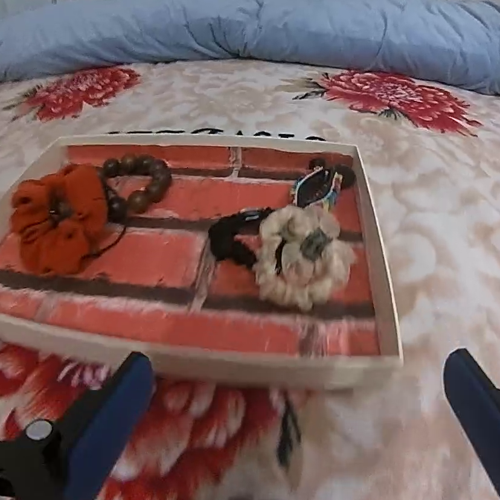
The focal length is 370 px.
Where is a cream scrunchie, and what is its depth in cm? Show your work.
Position in the image: (317, 261)
Endpoints: (259, 249), (351, 264)
Size in pixels = sqrt((351 - 259)^2 + (264 - 249)^2) = 93 px
Physical size: about 6.2 cm
Distance = focal length * physical size / size in pixels = 370 * 6.2 / 93 = 24.7 cm
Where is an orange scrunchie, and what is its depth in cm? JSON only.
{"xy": [55, 245], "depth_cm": 23.1}
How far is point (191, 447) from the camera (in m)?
0.172
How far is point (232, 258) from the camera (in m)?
0.269
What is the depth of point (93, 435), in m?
0.068
